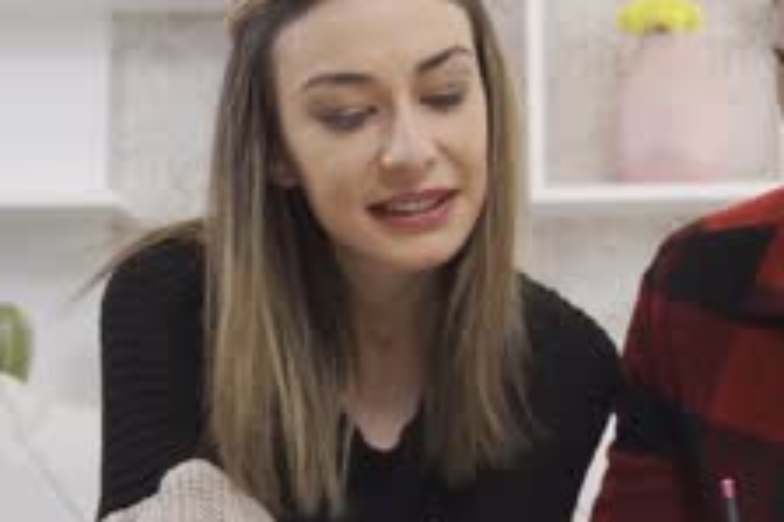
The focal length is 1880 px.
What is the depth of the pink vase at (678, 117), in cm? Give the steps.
Edge pixels: (670, 33), (670, 182)
Physical size ≈ 22.1 cm
Size in the image = 182 − 33 = 149 px
Depth = focal length × physical size / size in the image = 1880 × 22.1 / 149 = 278.8 cm
